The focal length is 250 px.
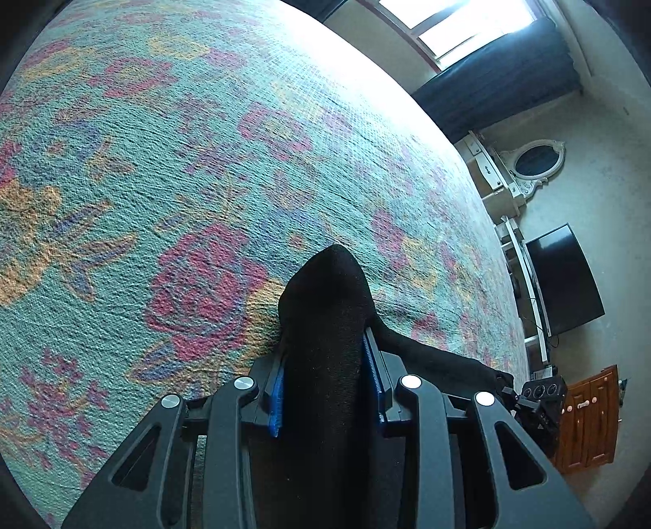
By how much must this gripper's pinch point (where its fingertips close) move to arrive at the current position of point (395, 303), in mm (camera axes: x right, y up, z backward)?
(58, 10, -72)

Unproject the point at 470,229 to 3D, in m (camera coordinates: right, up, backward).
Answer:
(0.363, 0.110, -0.549)

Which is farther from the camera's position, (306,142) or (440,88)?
(440,88)

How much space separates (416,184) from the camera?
37.8 cm

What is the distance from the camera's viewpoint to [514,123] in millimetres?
2036

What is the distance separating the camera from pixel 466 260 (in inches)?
16.33

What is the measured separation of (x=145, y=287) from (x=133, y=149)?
0.254 ft

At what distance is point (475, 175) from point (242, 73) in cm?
260.9

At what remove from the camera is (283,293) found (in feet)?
0.39

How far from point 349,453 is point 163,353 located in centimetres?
8.3

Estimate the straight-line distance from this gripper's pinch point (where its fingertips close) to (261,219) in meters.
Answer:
0.07

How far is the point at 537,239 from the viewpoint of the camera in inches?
59.76

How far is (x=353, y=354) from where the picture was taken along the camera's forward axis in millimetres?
97

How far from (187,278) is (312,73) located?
1.233 feet

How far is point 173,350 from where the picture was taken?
3.20 inches

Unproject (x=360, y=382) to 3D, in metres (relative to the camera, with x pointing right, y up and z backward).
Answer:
(0.014, -0.044, -0.093)

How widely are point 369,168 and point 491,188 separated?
7.426ft

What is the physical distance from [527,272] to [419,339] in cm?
188.9

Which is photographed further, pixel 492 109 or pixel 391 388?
pixel 492 109

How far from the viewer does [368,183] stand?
25.2 centimetres

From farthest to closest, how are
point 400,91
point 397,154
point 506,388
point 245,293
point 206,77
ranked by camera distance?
1. point 400,91
2. point 397,154
3. point 506,388
4. point 206,77
5. point 245,293

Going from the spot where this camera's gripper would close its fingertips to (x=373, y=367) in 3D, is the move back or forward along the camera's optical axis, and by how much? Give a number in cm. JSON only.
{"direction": "back", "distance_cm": 4.3}

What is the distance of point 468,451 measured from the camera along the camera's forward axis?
5.2 centimetres

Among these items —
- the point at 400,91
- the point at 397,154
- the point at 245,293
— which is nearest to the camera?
the point at 245,293

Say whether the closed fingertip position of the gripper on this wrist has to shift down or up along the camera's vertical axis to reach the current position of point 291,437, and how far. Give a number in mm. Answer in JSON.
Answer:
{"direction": "down", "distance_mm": 30}

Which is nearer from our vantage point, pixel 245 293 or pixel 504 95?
pixel 245 293

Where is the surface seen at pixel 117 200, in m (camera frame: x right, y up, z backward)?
(-0.095, 0.033, -0.080)
